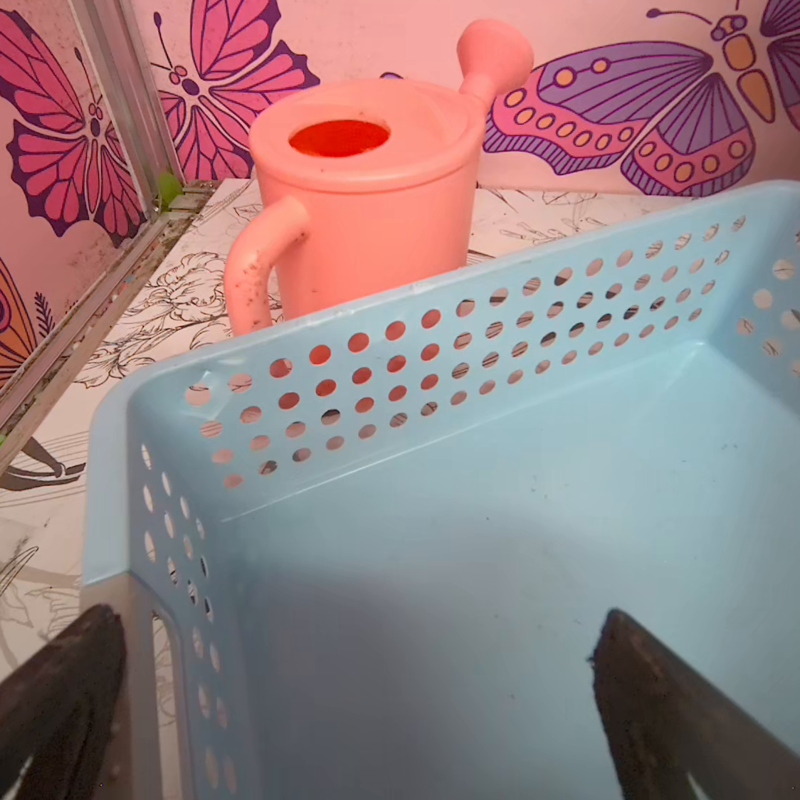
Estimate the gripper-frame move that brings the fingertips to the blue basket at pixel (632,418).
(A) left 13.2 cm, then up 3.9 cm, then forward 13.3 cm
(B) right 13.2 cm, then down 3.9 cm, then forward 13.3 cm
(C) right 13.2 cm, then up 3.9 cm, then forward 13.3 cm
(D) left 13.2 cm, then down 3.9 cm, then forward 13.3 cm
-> B
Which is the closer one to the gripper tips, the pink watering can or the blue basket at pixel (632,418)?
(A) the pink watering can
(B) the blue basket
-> A
